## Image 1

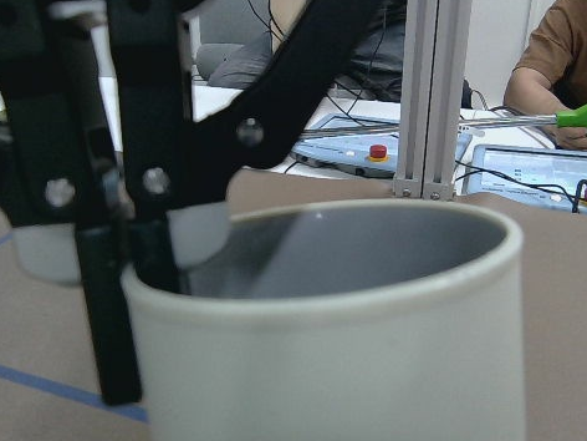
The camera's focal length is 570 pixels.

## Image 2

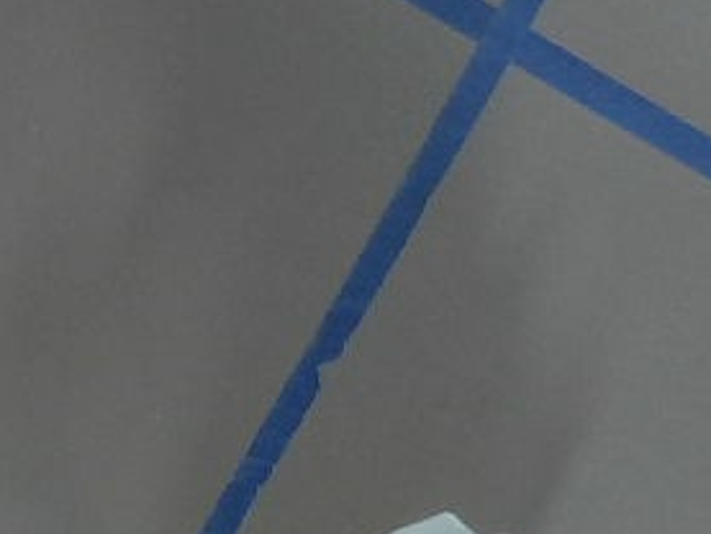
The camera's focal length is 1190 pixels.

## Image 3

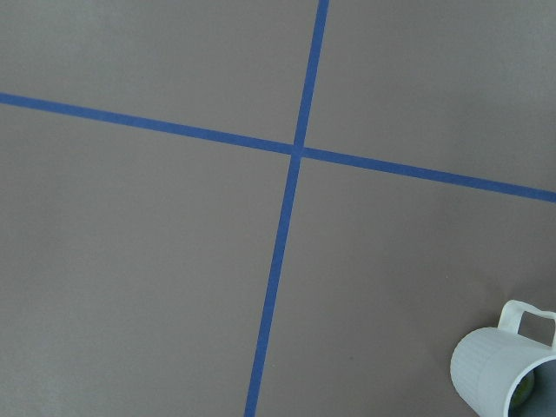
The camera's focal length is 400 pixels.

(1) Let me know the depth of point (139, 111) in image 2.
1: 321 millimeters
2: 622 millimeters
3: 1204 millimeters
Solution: 1
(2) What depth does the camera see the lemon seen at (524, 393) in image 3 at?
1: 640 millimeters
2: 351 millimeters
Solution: 2
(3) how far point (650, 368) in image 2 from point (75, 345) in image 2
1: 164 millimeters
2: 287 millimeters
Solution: 1
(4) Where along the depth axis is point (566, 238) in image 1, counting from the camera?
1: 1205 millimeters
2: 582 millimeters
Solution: 2
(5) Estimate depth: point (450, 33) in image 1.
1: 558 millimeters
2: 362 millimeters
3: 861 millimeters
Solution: 1
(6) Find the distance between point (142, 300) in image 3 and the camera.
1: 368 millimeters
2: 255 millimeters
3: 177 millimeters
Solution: 1
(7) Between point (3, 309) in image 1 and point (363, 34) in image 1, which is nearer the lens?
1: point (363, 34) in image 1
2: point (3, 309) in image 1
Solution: 1
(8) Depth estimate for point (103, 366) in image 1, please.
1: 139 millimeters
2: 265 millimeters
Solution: 1
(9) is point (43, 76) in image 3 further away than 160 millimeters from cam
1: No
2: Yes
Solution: 2
